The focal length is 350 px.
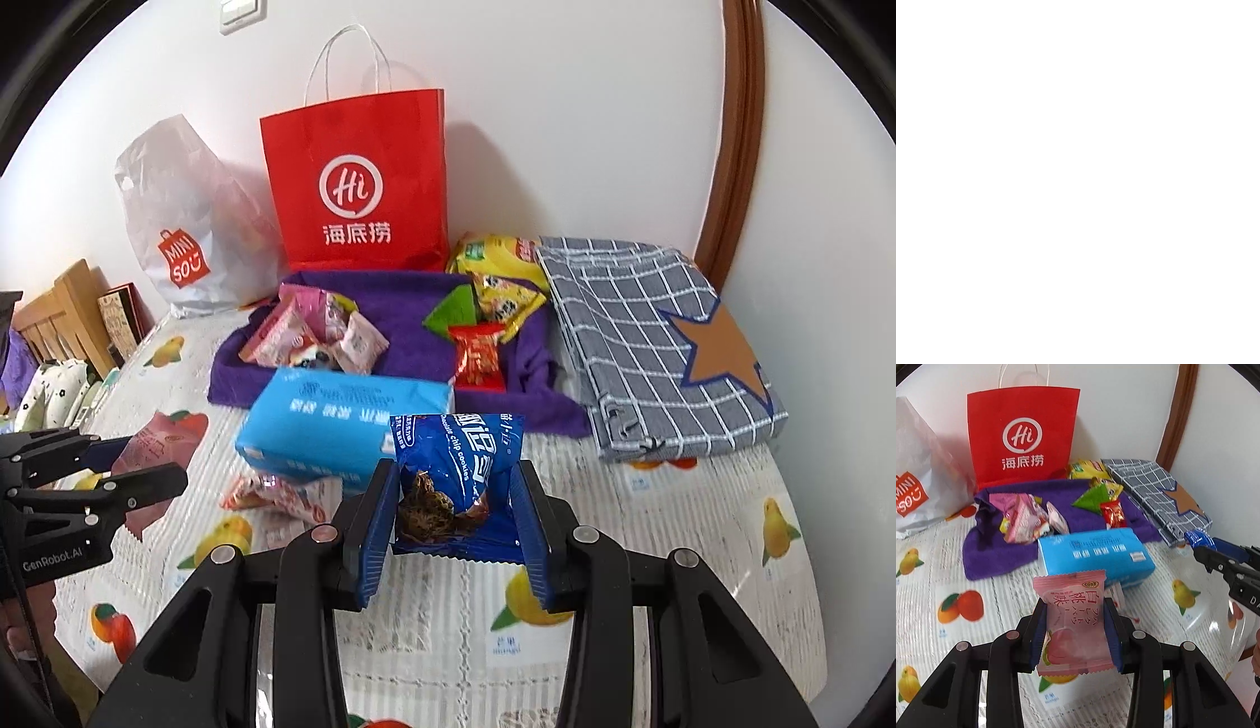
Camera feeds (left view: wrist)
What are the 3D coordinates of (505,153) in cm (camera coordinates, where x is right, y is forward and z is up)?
(7.3, 42.5, 33.7)

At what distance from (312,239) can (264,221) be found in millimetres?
105

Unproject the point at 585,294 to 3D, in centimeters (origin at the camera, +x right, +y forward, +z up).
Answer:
(15.3, 37.8, 10.3)

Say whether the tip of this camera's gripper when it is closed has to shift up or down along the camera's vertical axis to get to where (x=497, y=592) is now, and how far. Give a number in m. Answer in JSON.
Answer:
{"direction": "down", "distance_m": 0.104}

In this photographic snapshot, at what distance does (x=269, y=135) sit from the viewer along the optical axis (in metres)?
0.30

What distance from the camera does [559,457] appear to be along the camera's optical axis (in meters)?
0.28

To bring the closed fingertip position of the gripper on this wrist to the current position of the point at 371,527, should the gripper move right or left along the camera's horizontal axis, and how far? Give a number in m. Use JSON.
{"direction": "left", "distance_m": 0.022}

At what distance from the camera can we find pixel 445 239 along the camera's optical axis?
422 millimetres

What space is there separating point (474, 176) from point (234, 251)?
1.195ft

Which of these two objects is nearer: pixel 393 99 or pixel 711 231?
pixel 393 99

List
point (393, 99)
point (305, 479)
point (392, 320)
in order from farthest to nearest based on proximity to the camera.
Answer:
point (392, 320), point (393, 99), point (305, 479)

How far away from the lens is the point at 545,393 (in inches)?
10.94

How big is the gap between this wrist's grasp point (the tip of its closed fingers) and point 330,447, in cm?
12.0

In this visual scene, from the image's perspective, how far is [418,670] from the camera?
0.514ft

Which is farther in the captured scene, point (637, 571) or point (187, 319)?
point (187, 319)

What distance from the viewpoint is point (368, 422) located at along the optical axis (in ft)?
0.75

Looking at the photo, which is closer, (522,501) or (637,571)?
(637,571)

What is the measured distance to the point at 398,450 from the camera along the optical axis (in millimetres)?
117

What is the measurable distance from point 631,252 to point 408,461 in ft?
1.53

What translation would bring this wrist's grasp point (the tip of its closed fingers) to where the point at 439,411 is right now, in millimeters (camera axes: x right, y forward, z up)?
(-12, 109, 16)

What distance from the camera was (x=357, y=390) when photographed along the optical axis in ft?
0.81

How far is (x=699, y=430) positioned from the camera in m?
0.26

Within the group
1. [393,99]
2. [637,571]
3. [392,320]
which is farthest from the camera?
[392,320]

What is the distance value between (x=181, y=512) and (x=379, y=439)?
0.21 metres

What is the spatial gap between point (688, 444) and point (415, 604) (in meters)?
0.25

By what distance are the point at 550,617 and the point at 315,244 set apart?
1.594 ft

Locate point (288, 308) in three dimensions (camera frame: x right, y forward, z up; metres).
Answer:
(-0.164, 0.305, 0.072)
